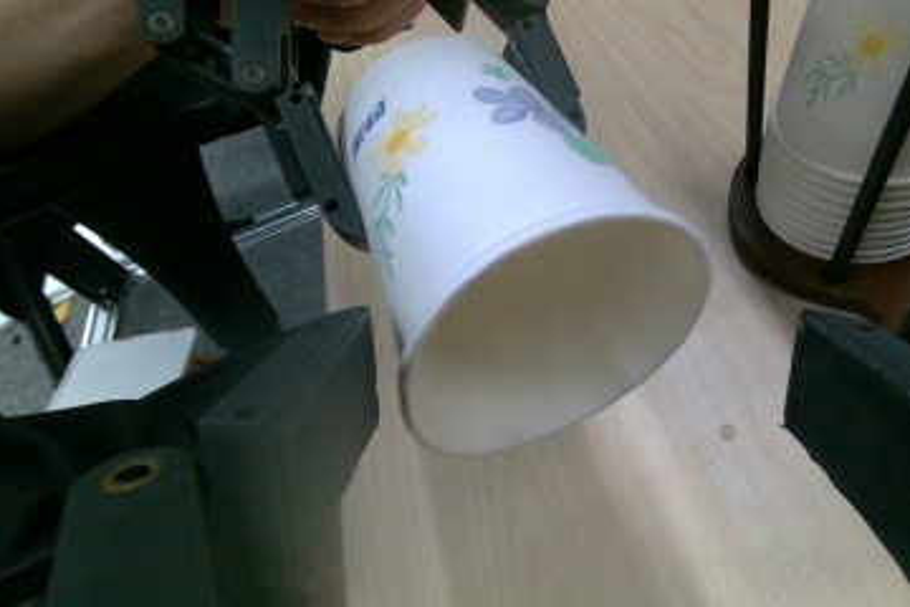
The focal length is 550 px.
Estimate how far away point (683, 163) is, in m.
0.28
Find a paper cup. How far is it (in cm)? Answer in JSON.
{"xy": [542, 213], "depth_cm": 8.2}
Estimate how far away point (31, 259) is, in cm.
117.4
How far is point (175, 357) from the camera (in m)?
0.95
